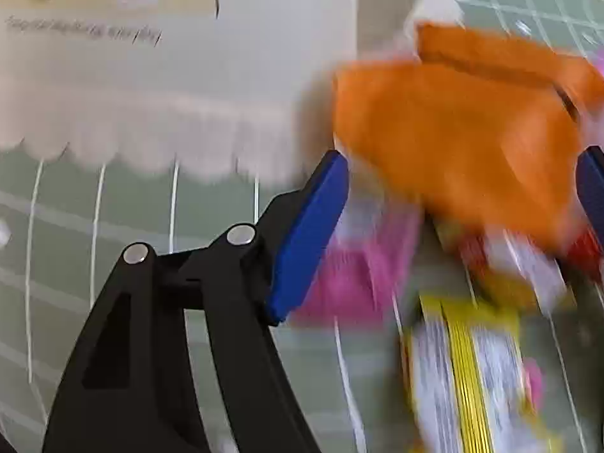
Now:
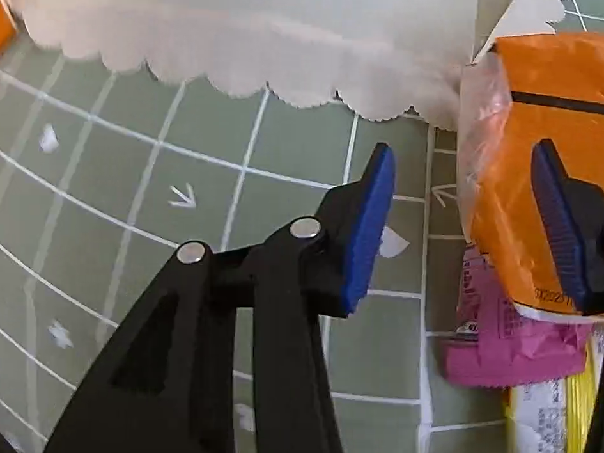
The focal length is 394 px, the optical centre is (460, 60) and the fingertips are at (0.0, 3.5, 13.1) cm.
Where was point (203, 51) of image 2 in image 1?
[114, 131]
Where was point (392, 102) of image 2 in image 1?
[286, 162]
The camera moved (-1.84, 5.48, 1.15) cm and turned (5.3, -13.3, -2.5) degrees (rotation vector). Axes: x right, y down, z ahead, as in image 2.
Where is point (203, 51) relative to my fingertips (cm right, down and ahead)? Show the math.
In image 1: (114, 131)
Lens distortion: too large to triangulate
Estimated depth ≈ 18.4 cm
Right of the camera ≈ -14.2 cm
Down from the camera ≈ -0.5 cm
From the fingertips = (right, down, depth) − fingertips = (-14.2, -0.5, 18.4) − (0.0, 3.5, 13.1) = (-14.2, -4.0, 5.3) cm
Between the fingers? no
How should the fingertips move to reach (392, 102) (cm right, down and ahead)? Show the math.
In image 1: (286, 162)
Lens distortion: too large to triangulate
Estimated depth ≈ 20.8 cm
Right of the camera = (x − centre x) × depth / focal length = (392 − 460) × 20.8 / 394 = -3.6 cm
Down from the camera = (y − centre y) × depth / focal length = (102 − 60) × 20.8 / 394 = 2.2 cm
From the fingertips = (right, down, depth) − fingertips = (-3.6, 2.2, 20.8) − (0.0, 3.5, 13.1) = (-3.6, -1.3, 7.7) cm
Between the fingers? no
